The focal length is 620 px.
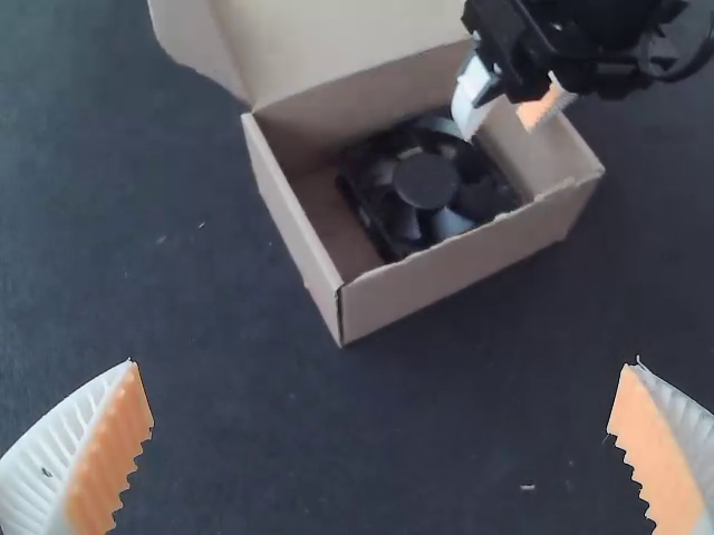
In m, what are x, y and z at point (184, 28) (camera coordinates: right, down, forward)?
(-0.109, -0.136, 0.293)

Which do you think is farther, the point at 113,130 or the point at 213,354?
the point at 113,130

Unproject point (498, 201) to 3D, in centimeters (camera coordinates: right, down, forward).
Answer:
(7.3, -5.0, 39.0)

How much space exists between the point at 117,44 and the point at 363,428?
0.411 metres

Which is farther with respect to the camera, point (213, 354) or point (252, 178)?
point (252, 178)

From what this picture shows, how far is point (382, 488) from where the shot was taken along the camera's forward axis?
342 millimetres

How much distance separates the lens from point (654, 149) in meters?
0.459

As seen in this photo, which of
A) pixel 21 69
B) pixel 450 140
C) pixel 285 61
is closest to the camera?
pixel 285 61

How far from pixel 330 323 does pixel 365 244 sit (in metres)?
0.066

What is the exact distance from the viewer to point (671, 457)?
0.315ft

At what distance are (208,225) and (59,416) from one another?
32.0 cm

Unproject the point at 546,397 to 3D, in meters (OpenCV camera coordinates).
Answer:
(0.101, 0.075, 0.369)

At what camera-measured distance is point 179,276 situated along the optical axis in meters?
0.391

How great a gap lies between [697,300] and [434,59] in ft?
0.842

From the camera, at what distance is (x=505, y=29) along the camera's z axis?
0.826ft

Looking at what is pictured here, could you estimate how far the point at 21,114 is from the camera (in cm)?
45.1

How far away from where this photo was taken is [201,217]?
0.410 meters

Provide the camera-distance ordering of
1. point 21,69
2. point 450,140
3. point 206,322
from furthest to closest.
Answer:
point 21,69 → point 450,140 → point 206,322

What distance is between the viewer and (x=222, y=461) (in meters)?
0.343

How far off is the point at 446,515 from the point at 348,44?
0.292 m

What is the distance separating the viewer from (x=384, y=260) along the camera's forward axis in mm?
397

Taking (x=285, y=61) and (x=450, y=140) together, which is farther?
(x=450, y=140)

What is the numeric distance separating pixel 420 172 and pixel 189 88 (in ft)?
0.710
